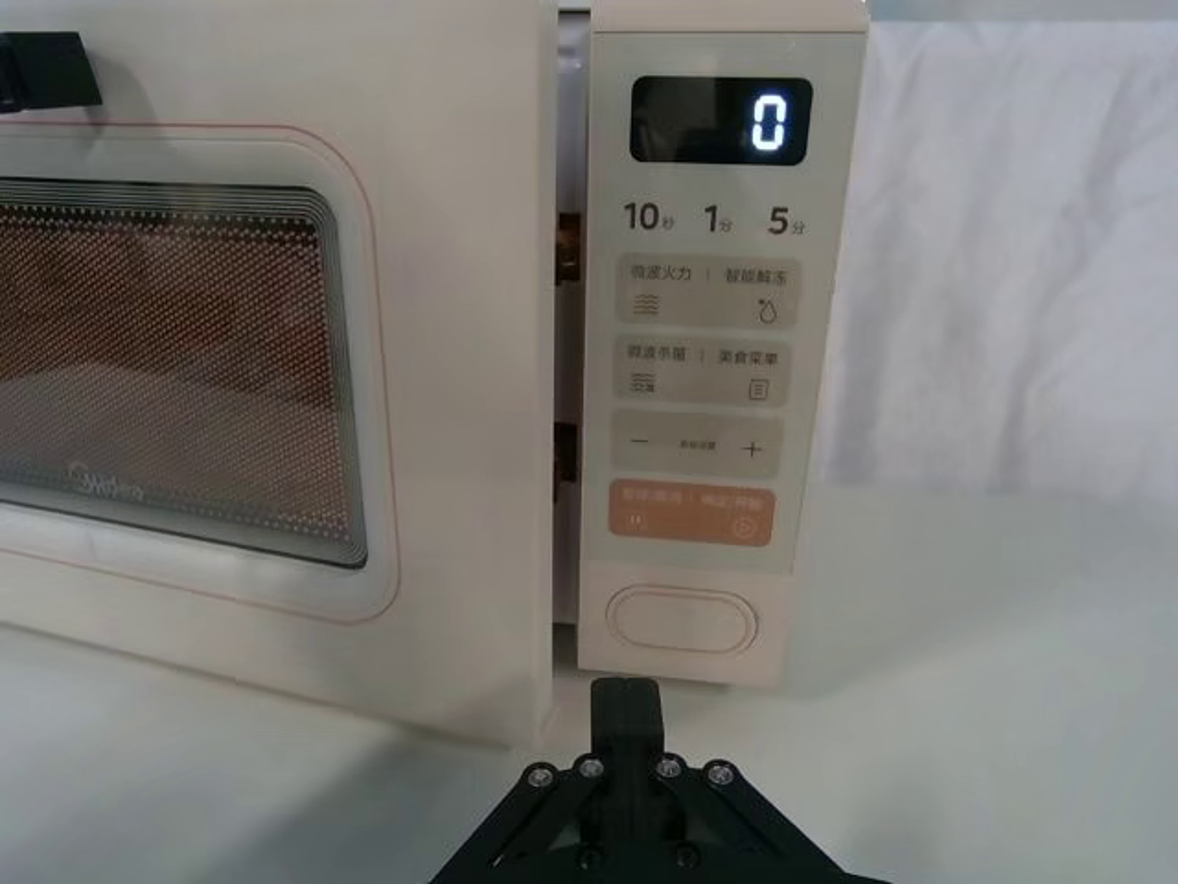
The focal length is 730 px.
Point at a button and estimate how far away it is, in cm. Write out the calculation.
Location: (669, 617)
Endpoints: (607, 611), (755, 627)
Apparent size = √((755 − 607)² + (627 − 611)²) = 149 px
Physical size ≈ 5.7 cm
Distance from the camera = focal length × physical size / apparent size = 730 × 5.7 / 149 = 27.9 cm
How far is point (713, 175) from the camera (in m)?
0.22
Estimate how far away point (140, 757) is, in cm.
26.3
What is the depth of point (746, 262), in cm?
22.9
